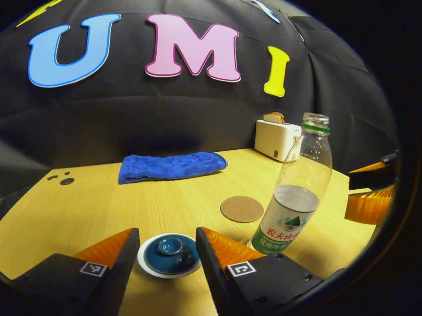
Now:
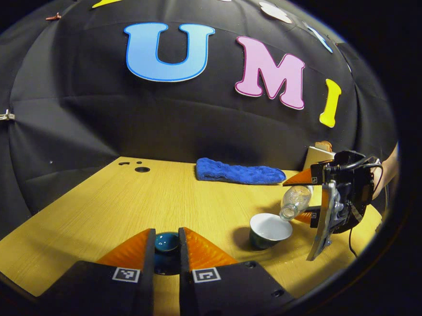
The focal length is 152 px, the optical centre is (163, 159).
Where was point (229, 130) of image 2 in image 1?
[149, 120]
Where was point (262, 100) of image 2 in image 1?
[183, 79]
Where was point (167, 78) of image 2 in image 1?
[67, 79]
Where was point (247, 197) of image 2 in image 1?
[173, 197]
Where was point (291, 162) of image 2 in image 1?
[240, 140]
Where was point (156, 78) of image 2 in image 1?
[56, 83]
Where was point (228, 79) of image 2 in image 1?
[137, 64]
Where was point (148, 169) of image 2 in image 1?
[72, 180]
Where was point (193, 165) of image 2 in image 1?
[120, 166]
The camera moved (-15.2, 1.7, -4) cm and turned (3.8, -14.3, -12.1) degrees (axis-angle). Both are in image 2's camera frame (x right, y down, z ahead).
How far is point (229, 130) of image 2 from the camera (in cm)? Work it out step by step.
Match in image 1: (149, 120)
Lens distortion: too large to triangulate
Depth by eye ≈ 54.9 cm
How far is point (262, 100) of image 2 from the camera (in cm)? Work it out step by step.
Match in image 1: (183, 79)
Lens distortion: too large to triangulate
Depth by eye ≈ 46.5 cm
